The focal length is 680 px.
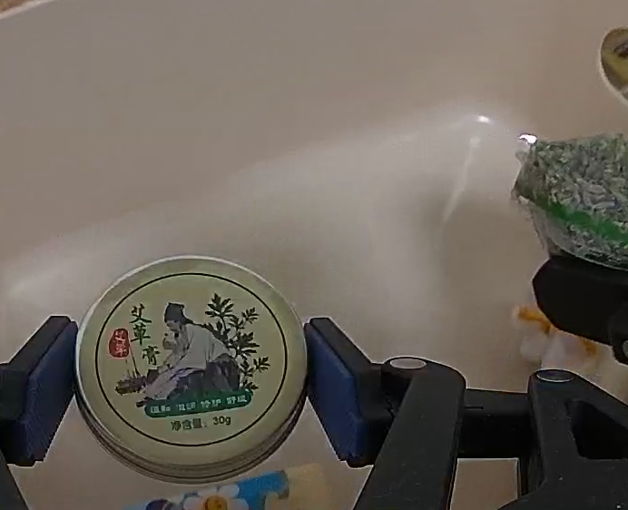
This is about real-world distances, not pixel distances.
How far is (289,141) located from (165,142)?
0.193 ft

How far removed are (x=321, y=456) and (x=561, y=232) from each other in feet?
0.395

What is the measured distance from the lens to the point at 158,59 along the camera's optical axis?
224 mm

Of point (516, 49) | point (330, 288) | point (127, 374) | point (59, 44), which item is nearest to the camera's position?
point (127, 374)

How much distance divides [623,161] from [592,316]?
0.037 m

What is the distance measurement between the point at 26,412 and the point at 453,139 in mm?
256

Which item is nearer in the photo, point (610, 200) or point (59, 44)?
point (610, 200)

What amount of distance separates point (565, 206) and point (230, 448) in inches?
3.55

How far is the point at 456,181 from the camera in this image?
0.305 metres

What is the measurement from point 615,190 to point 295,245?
157mm

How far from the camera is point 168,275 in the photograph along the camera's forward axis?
14.6 centimetres

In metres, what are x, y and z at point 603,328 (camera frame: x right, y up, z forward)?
(0.066, -0.018, 0.144)

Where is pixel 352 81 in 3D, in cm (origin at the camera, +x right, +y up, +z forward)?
(1.7, 7.3, 28.1)

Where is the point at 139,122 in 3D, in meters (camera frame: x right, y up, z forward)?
(-0.064, 0.048, 0.239)

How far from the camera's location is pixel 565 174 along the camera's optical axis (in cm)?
15.1

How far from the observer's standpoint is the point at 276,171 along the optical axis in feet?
0.960

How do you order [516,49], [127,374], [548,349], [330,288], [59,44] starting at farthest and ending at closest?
1. [516,49]
2. [330,288]
3. [548,349]
4. [59,44]
5. [127,374]

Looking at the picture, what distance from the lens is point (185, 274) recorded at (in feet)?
0.480

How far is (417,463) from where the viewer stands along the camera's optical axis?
80 millimetres

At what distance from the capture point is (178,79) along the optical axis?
0.235 m

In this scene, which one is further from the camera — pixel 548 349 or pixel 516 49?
pixel 516 49

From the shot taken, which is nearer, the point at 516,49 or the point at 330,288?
the point at 330,288

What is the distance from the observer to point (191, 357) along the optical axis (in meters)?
0.137
